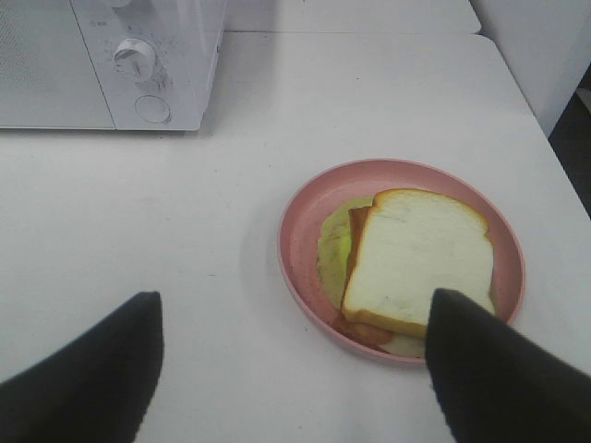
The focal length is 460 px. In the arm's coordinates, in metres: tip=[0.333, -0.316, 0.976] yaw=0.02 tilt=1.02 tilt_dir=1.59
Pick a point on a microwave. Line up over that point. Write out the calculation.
Microwave: pixel (87, 64)
Going straight down, the gripper lands: below the image
Offset right in the image ≈ -0.193 m
Offset up in the image ≈ 0.334 m
Image right, in the arm's axes = (cos(yaw), sin(yaw)) = (cos(0.02), sin(0.02)) = (1.000, 0.020)
Image up, in the arm's axes = (-sin(yaw), cos(yaw)) = (-0.020, 1.000)
Move = offset right × image right + offset up × image up = -0.193 × (1.000, 0.020) + 0.334 × (-0.020, 1.000) = (-0.200, 0.330) m
Target = tip + move = (0.333, -0.316) + (-0.200, 0.330) = (0.133, 0.014) m
Length of the move = √((-0.200)² + 0.330²) = 0.386 m
Lined up to begin with (within 0.02 m)? 0.386 ≥ 0.02, so no
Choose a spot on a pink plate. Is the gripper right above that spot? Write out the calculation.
Pink plate: pixel (366, 177)
Going straight down, the gripper lands: below the image
Offset right in the image ≈ 0.082 m
Offset up in the image ≈ 0.255 m
Image right, in the arm's axes = (cos(yaw), sin(yaw)) = (cos(0.02), sin(0.02)) = (1.000, 0.020)
Image up, in the arm's axes = (-sin(yaw), cos(yaw)) = (-0.020, 1.000)
Move = offset right × image right + offset up × image up = 0.082 × (1.000, 0.020) + 0.255 × (-0.020, 1.000) = (0.077, 0.257) m
Target = tip + move = (0.333, -0.316) + (0.077, 0.257) = (0.410, -0.059) m
Length of the move = √(0.077² + 0.257²) = 0.268 m
Lined up (within 0.02 m)? 0.268 ≥ 0.02, so no
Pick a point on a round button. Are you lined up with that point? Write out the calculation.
Round button: pixel (152, 108)
Going straight down, the gripper lands: below the image
Offset right in the image ≈ -0.140 m
Offset up in the image ≈ 0.330 m
Image right, in the arm's axes = (cos(yaw), sin(yaw)) = (cos(0.02), sin(0.02)) = (1.000, 0.020)
Image up, in the arm's axes = (-sin(yaw), cos(yaw)) = (-0.020, 1.000)
Move = offset right × image right + offset up × image up = -0.140 × (1.000, 0.020) + 0.330 × (-0.020, 1.000) = (-0.147, 0.327) m
Target = tip + move = (0.333, -0.316) + (-0.147, 0.327) = (0.186, 0.011) m
Length of the move = √((-0.147)² + 0.327²) = 0.359 m
Lined up (within 0.02 m)? 0.359 ≥ 0.02, so no
